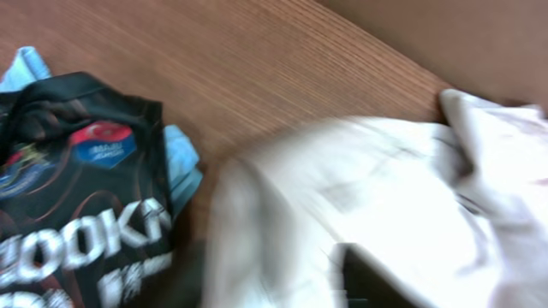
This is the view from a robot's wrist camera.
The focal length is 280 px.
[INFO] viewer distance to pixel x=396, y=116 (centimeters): 31
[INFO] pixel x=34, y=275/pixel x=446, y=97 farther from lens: pixel x=446, y=97
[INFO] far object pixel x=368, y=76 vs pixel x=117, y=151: pixel x=368, y=76
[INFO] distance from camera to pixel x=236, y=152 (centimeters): 28
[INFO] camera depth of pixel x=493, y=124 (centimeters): 30
